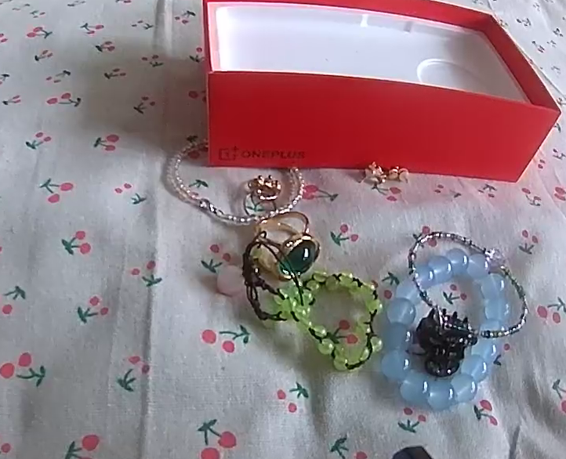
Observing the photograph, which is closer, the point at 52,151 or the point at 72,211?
the point at 72,211

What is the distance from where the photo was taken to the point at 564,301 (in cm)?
20.7

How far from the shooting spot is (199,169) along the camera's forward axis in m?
0.226

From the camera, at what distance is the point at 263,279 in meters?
0.190

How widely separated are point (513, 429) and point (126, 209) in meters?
0.185

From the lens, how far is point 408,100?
0.204 metres

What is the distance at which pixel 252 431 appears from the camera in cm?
15.2

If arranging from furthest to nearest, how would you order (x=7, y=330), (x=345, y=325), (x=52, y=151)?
(x=52, y=151) > (x=345, y=325) > (x=7, y=330)

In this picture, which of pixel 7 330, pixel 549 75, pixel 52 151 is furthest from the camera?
pixel 549 75

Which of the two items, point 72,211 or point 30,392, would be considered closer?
point 30,392

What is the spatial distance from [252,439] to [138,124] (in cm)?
16.3

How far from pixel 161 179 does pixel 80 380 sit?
0.329 feet

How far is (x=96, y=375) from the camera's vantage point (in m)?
0.154

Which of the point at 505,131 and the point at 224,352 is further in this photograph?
the point at 505,131

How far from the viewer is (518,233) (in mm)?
227

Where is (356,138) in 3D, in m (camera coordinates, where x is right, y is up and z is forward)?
(0.035, 0.043, 0.221)

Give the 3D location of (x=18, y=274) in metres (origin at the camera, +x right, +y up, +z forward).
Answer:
(-0.104, -0.015, 0.170)

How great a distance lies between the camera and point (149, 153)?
22.5cm

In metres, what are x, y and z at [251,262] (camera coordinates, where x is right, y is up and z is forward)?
(-0.013, -0.013, 0.193)

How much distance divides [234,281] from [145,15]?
21.0 centimetres

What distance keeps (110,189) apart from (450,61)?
0.198m

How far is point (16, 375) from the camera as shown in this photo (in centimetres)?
14.8

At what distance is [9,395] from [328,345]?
0.119 metres
